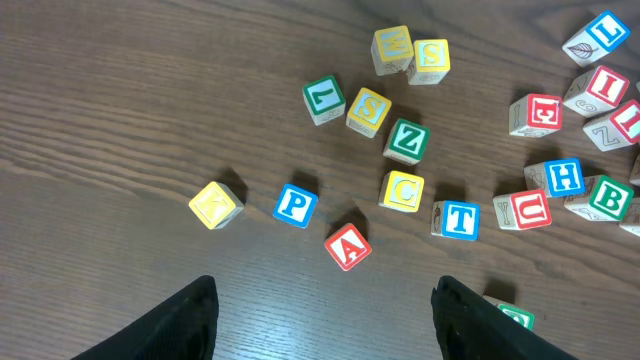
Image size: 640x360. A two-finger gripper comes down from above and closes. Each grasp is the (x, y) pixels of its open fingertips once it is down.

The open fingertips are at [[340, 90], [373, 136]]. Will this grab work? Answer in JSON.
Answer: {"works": false, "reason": "blocked"}

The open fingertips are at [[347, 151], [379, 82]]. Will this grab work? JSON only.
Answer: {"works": true}

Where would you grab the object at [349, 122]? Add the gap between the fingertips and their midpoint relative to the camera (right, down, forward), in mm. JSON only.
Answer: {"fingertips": [[355, 147], [379, 89]], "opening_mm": 61, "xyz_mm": [42, -59, 306]}

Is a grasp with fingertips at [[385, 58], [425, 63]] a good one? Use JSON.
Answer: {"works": false, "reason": "too_narrow"}

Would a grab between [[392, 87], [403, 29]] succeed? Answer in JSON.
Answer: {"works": true}

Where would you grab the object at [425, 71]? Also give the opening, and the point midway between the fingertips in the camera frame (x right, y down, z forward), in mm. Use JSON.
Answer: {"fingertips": [[398, 89], [412, 34]], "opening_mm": 58, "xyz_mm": [80, -114, 312]}

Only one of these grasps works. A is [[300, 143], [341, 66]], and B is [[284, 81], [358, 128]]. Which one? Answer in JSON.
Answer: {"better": "A", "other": "blocked"}

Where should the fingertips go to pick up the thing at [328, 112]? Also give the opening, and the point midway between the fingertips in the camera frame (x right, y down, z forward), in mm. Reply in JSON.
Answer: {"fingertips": [[297, 115], [349, 95]], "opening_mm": 53, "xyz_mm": [1, -71, 308]}

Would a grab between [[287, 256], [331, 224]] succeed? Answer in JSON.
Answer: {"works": false, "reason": "finger_hits_object"}

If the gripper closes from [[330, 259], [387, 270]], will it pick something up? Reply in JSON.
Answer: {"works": false, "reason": "finger_hits_object"}

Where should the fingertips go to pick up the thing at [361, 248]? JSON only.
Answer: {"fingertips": [[322, 262], [368, 226]]}

